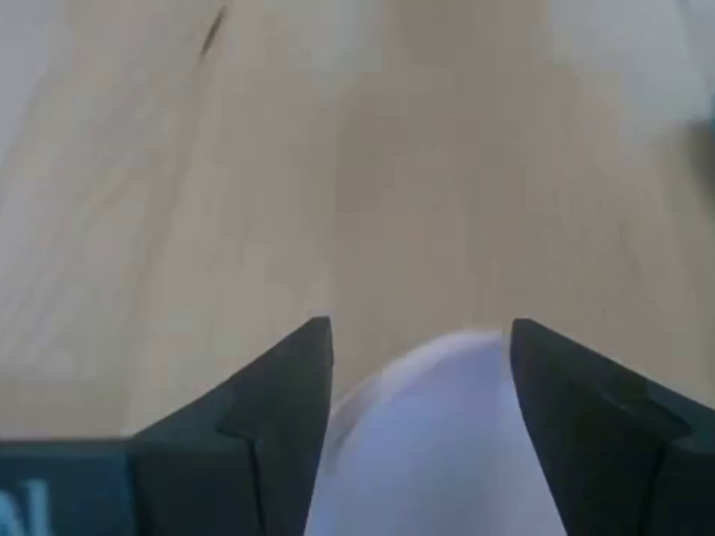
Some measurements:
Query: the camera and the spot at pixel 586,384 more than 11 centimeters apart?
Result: nope
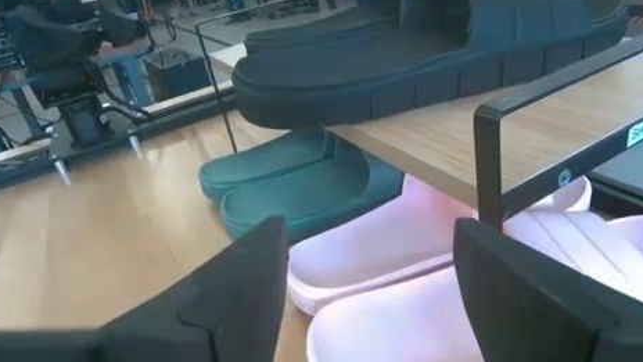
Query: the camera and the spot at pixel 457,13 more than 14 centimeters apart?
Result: yep
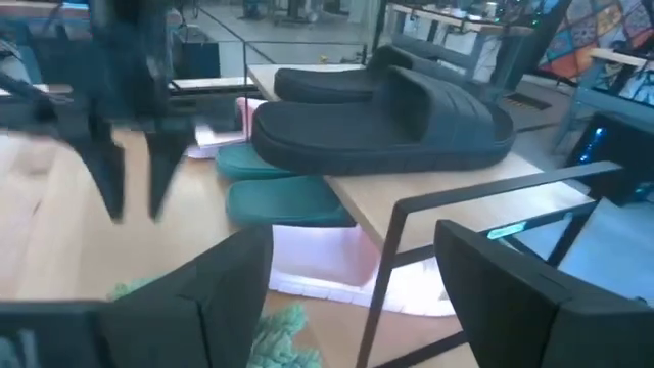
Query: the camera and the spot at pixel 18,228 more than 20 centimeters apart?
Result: yep
